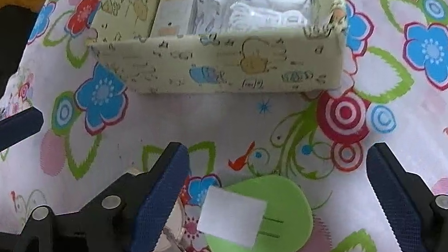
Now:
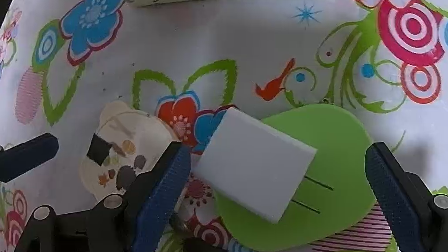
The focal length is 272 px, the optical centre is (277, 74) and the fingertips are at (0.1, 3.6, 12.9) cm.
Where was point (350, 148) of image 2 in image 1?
[291, 202]
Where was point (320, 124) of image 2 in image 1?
[270, 188]
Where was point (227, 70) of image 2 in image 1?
[209, 149]
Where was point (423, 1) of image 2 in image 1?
[356, 90]
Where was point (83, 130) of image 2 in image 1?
[104, 184]
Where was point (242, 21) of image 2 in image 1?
[219, 113]
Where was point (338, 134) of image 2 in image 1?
[282, 193]
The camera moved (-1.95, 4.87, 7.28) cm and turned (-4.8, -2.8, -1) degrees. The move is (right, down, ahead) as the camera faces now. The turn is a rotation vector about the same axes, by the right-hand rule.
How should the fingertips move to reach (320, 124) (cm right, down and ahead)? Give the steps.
Same point in image 1: (270, 188)
Lens distortion: small
Without the rotation = (270, 188) rotated by (4.8, 2.8, 1) degrees = (282, 162)
Disparity in x = 282 − 320 = -38 px
Pixels from centre = 282 − 277 = 5 px
Depth = (focal length × move right − pixels from centre × move ahead) / disparity = (272 × (-1.95) − 5 × 7.28) / (-38) = (-530.4 − 36.4) / (-38) = -566.8 / (-38) = 14.9 cm
Right of the camera = (x − centre x) × depth / focal length = (320 − 277) × 14.9 / 272 = 2.4 cm
Down from the camera = (y − centre y) × depth / focal length = (124 − 74) × 14.9 / 272 = 2.7 cm
Offset = (right, down, depth) − fingertips = (2.4, 2.7, 14.9) − (0.1, 3.6, 12.9) = (2.3, -0.9, 2.0) cm
If I closed now, would that point be between the fingertips? no
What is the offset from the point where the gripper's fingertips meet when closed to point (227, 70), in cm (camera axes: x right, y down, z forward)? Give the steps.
Same point in image 1: (209, 149)
Lens distortion: too large to triangulate
Estimated depth ≈ 16.6 cm
Right of the camera = (x − centre x) × depth / focal length = (227 − 277) × 16.6 / 272 = -3.1 cm
Down from the camera = (y − centre y) × depth / focal length = (70 − 74) × 16.6 / 272 = -0.2 cm
Offset = (right, down, depth) − fingertips = (-3.1, -0.2, 16.6) − (0.1, 3.6, 12.9) = (-3.2, -3.8, 3.7) cm
If I closed now, would that point be between the fingertips? no
